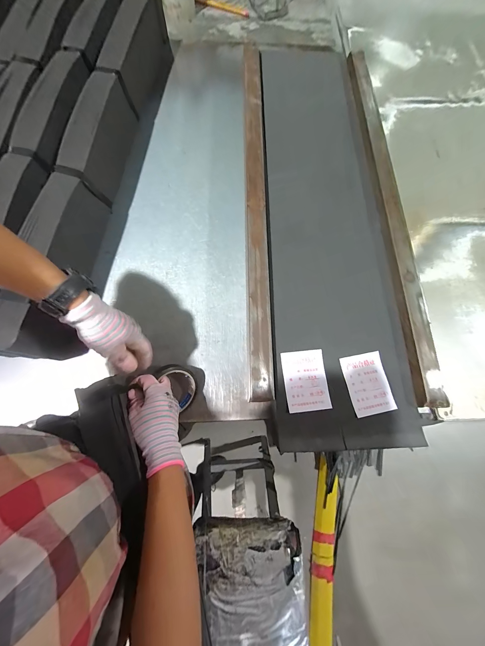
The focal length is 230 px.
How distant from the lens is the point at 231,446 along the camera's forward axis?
116.2 centimetres

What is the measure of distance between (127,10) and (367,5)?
3.340 feet

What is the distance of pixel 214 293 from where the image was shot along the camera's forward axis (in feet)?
1.666

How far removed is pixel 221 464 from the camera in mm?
930

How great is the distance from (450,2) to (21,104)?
1530mm

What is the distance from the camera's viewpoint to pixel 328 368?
1.383ft

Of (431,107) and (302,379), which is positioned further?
(431,107)

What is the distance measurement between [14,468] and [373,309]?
1.762ft

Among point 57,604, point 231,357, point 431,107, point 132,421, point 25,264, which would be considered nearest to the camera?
point 57,604

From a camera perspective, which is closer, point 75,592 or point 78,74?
point 75,592

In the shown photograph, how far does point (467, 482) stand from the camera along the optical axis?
109.3 cm

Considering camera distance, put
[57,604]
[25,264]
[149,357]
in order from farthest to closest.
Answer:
[149,357], [25,264], [57,604]

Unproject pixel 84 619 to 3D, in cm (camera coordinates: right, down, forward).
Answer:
(-11.8, 22.1, 17.1)

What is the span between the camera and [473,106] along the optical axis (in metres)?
0.690

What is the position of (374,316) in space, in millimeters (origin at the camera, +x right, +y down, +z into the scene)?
(256, -12, 446)

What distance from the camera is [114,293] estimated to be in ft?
1.631

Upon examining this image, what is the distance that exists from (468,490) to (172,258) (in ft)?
5.344

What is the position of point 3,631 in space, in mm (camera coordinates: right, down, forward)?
(-136, 175, 131)

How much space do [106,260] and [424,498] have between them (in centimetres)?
169.5

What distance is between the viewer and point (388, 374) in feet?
1.379

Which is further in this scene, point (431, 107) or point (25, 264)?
point (431, 107)

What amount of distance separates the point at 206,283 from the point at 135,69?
0.610 m

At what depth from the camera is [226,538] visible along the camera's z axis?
395 millimetres
